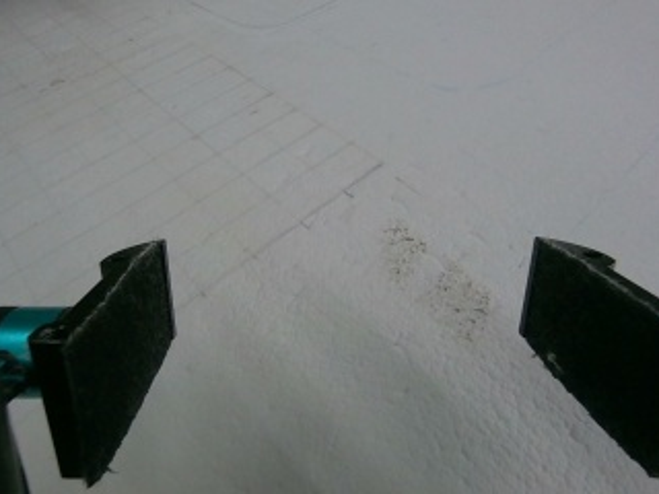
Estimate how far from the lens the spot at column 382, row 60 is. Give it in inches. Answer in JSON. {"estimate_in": 9.8}
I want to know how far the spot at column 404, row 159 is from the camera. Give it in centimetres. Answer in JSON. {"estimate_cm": 19.9}
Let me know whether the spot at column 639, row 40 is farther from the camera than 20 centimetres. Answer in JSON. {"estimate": true}
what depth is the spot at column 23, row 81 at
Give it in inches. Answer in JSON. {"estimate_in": 10.0}
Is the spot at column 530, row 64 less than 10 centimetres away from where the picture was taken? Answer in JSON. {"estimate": false}
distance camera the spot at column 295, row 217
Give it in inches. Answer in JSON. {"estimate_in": 7.1}
